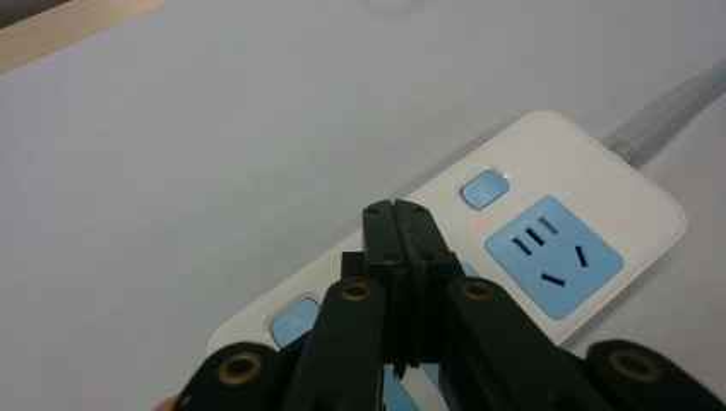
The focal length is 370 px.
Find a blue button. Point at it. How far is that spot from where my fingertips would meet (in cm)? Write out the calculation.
Where the fingertips would meet: pixel (394, 230), depth ≈ 11.4 cm
Blue button: pixel (485, 189), depth ≈ 14.4 cm
Forward = object depth - fingertip depth = 14.4 - 11.4 = 3.0 cm
Right of the fingertips ≈ 3.8 cm
Down from the fingertips ≈ -1.4 cm
Total distance = √(forward² + right² + down²) = √(3.0² + 3.8² + (-1.4)²) = 5.0 cm
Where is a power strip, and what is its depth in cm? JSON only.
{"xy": [559, 223], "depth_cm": 13.5}
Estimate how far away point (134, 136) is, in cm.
21.1
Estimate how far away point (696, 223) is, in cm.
16.1
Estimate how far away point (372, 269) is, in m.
0.08
